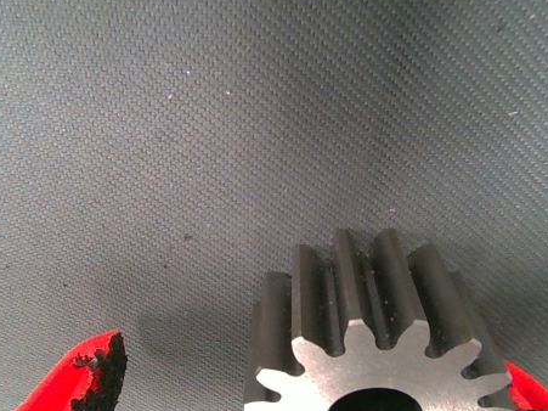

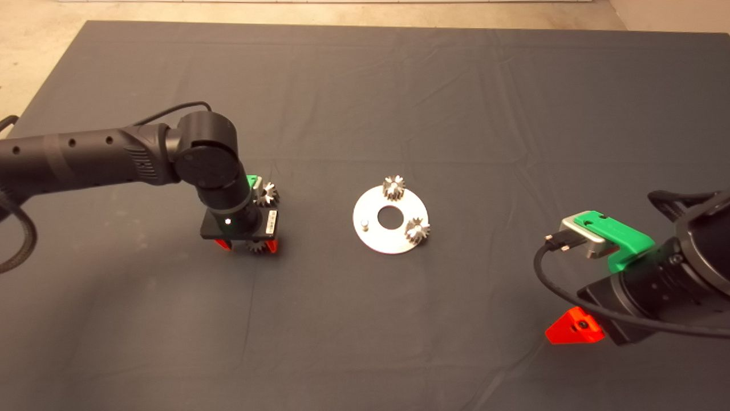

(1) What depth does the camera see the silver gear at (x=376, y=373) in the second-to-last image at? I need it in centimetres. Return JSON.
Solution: {"answer_cm": 7}
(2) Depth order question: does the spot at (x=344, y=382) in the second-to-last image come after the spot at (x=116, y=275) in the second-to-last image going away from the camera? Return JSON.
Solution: {"answer": false}
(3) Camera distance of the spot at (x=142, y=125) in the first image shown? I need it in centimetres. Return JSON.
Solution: {"answer_cm": 8}
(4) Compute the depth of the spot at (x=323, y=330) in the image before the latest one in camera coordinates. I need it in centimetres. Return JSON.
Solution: {"answer_cm": 7}
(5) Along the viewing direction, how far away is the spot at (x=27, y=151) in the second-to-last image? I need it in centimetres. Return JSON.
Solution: {"answer_cm": 8}
